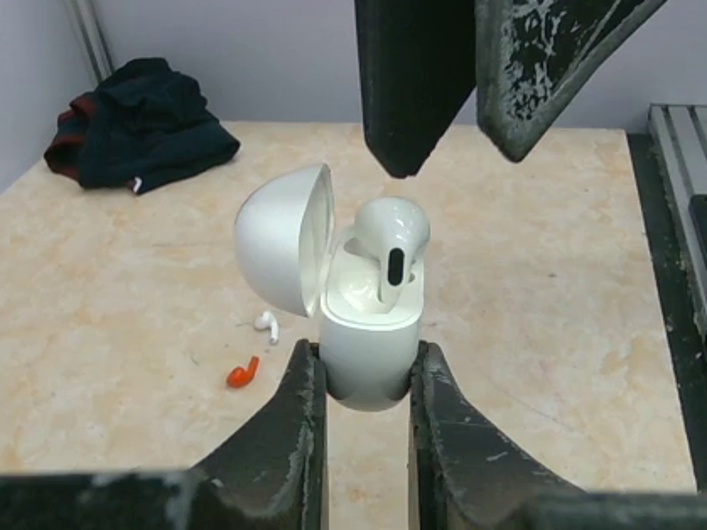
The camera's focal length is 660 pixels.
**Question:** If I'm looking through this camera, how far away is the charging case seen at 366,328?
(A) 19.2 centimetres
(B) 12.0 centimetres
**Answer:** (B) 12.0 centimetres

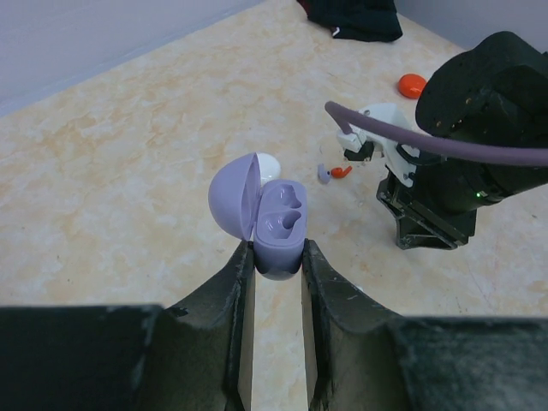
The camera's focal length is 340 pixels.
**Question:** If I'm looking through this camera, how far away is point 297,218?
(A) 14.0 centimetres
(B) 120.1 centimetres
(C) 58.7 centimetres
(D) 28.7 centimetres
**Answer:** (A) 14.0 centimetres

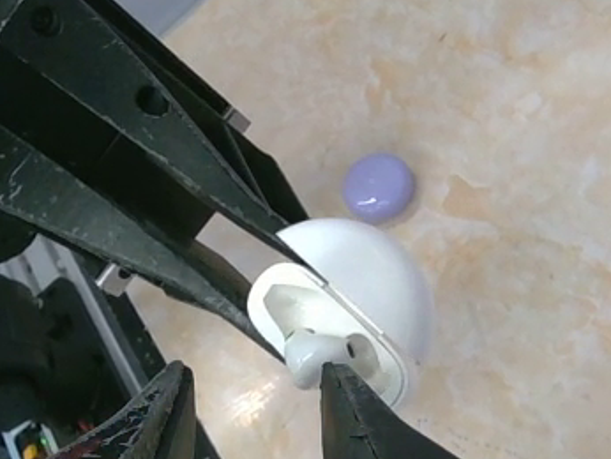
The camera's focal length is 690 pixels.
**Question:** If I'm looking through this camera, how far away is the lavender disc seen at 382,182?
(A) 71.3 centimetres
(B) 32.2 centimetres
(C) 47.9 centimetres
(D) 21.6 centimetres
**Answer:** (C) 47.9 centimetres

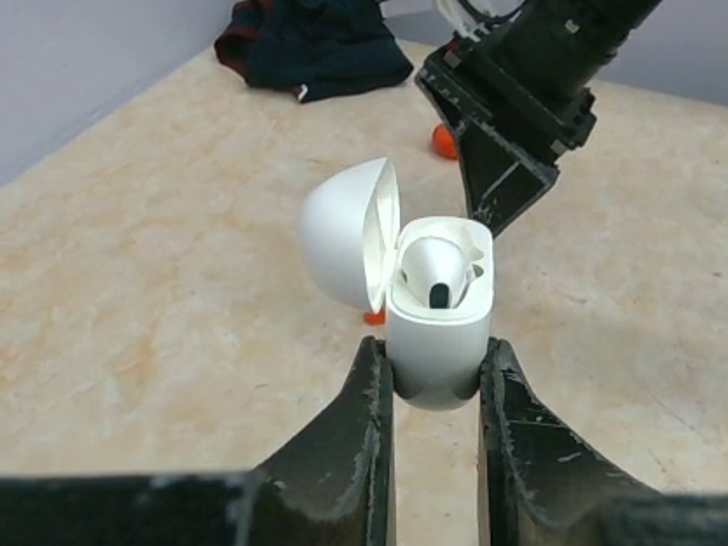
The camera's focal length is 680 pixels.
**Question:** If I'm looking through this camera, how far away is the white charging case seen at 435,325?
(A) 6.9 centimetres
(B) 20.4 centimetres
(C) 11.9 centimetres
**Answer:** (C) 11.9 centimetres

